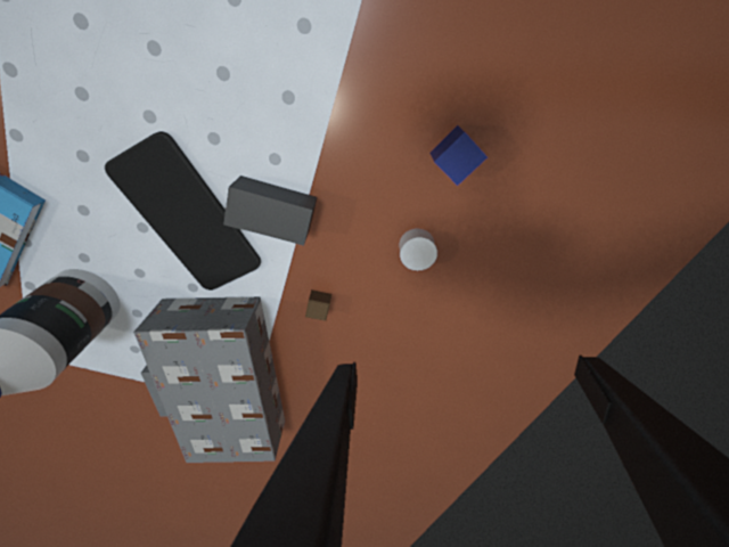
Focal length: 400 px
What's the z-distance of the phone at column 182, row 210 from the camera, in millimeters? 378 mm
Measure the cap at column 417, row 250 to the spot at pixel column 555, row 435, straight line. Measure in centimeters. 147.5 cm
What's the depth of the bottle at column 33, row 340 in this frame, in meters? 0.342 m
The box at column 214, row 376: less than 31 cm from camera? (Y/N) N
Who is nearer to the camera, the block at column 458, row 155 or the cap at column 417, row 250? the block
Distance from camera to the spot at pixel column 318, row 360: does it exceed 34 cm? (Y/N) Y
